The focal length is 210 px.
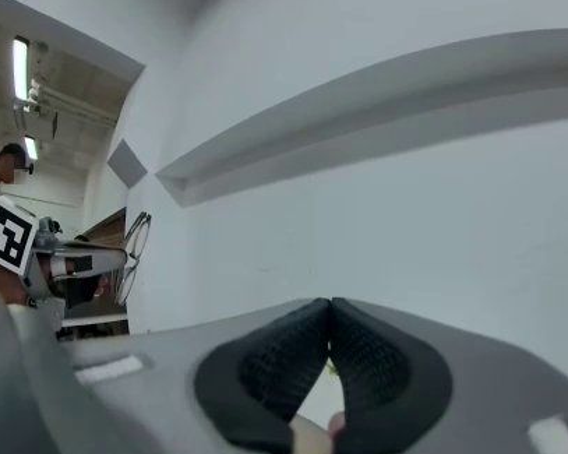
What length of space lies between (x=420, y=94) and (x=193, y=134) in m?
0.825

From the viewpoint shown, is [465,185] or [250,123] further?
[250,123]

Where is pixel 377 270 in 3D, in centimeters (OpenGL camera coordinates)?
(23.1, -11.5, -49.7)

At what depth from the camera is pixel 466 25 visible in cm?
21.1

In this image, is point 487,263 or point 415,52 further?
point 487,263

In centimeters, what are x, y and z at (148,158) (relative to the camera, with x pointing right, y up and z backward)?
(-70.4, 32.1, -98.9)

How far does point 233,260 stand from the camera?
0.826 metres

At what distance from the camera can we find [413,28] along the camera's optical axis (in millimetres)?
287

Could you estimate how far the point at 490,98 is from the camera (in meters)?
0.307

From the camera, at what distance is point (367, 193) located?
51.9 cm

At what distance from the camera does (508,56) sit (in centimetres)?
21.0

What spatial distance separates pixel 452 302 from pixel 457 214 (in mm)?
208

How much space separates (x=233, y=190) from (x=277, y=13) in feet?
2.403

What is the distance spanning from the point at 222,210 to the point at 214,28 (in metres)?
1.044

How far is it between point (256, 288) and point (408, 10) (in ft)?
3.112

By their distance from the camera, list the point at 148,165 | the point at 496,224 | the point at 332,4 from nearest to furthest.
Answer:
the point at 496,224 < the point at 332,4 < the point at 148,165

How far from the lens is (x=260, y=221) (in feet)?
2.459

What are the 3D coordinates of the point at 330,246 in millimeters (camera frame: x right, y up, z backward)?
(127, -57, -581)

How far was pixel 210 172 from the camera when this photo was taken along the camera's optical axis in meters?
0.979

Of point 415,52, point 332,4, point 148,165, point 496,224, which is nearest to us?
point 415,52

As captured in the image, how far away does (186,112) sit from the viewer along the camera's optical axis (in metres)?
0.868

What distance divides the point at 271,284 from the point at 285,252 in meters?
0.123

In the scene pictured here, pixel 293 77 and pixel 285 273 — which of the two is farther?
pixel 285 273
